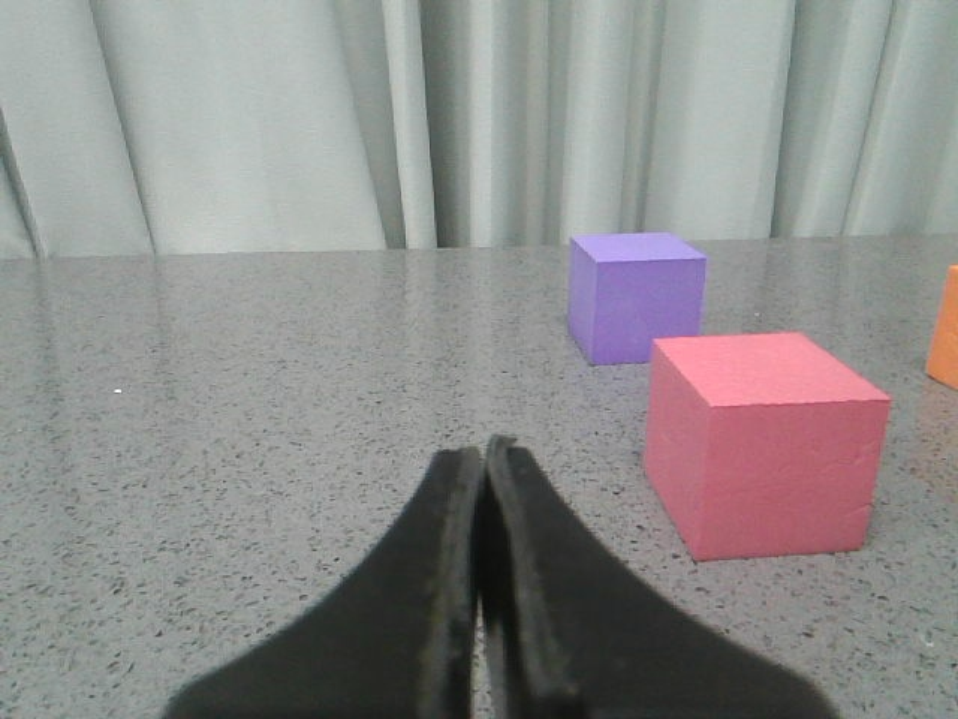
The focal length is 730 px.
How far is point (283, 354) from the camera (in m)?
0.43
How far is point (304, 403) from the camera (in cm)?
36.7
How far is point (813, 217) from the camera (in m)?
0.68
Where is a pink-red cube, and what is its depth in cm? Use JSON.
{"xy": [764, 441], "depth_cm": 23.8}
